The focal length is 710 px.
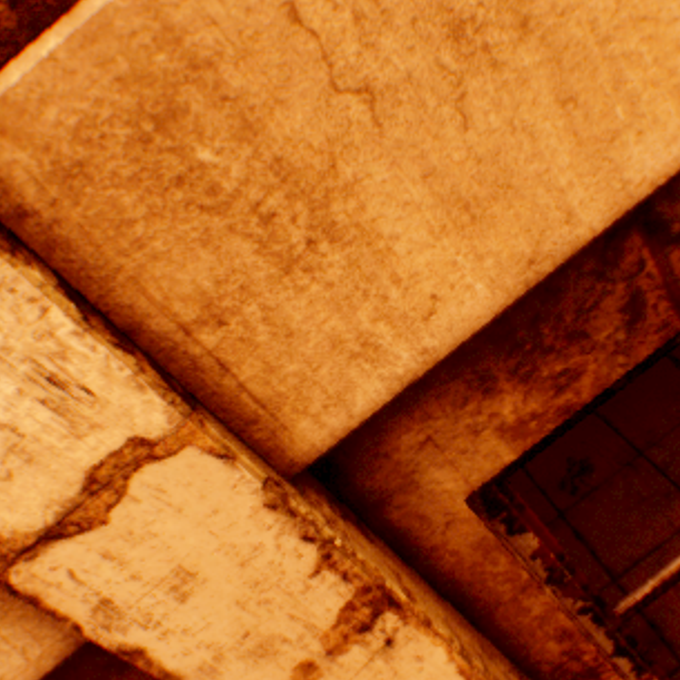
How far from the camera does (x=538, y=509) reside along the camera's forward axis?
3931 mm

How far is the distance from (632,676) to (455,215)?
162cm

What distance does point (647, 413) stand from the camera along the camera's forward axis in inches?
155

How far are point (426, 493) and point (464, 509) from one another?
11 centimetres

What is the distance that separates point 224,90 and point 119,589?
75 cm

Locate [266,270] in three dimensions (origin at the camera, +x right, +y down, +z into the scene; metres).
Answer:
(-0.10, -0.09, 1.06)

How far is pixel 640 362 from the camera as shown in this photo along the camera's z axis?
59.1 inches

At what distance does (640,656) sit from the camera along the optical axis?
195 centimetres

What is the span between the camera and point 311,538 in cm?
117

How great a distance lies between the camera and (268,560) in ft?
3.84

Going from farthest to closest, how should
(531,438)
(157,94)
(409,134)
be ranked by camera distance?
(531,438)
(409,134)
(157,94)

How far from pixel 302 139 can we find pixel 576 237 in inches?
18.3

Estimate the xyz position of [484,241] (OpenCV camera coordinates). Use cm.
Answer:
(23, -15, 112)

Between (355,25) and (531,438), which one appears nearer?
(355,25)

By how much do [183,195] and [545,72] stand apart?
534mm

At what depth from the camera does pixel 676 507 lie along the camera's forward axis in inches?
133

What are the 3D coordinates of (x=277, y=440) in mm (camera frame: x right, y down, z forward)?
(-96, 169, 1172)

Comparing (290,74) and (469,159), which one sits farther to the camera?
(469,159)

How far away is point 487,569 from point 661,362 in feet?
10.1

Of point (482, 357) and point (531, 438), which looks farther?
point (531, 438)

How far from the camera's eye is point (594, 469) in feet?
12.7

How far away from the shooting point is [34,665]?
1.24 metres

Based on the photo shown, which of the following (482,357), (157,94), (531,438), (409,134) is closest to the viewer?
(157,94)
